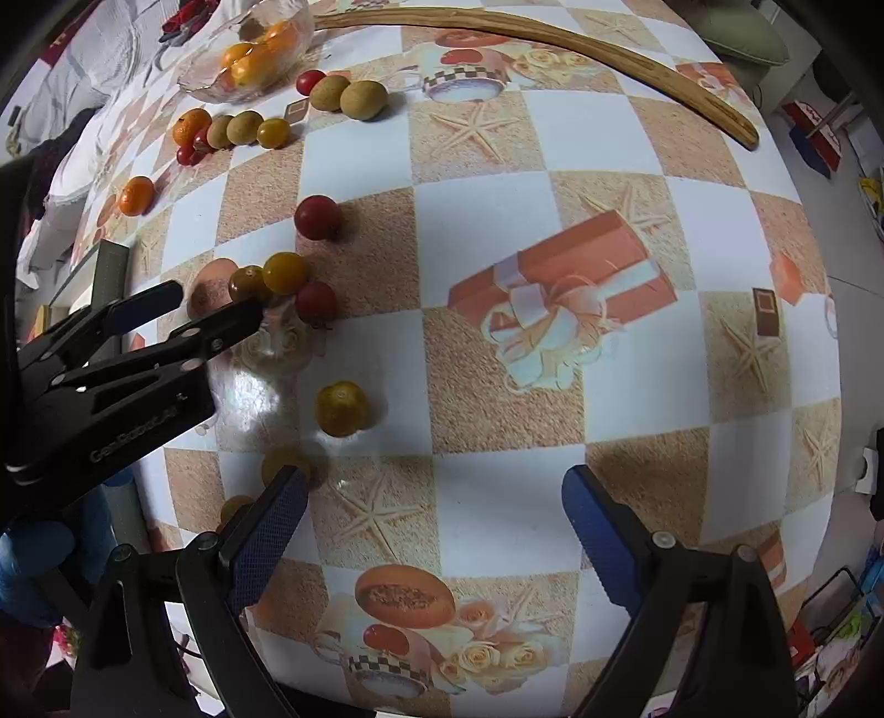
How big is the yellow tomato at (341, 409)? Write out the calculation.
True span ≈ 2.4 cm
Endpoints: (316, 420), (367, 398)
Span in the image = √((367 − 316)² + (420 − 398)²) = 56 px
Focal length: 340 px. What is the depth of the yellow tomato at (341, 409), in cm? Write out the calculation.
Distance from the camera = focal length × true span / span in the image = 340 × 2.4 / 56 = 14.6 cm
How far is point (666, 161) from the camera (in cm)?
12.2
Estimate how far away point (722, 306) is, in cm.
11.8
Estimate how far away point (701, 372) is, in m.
0.121
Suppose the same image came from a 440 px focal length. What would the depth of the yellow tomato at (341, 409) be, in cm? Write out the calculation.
Distance from the camera = focal length × true span / span in the image = 440 × 2.4 / 56 = 18.9 cm
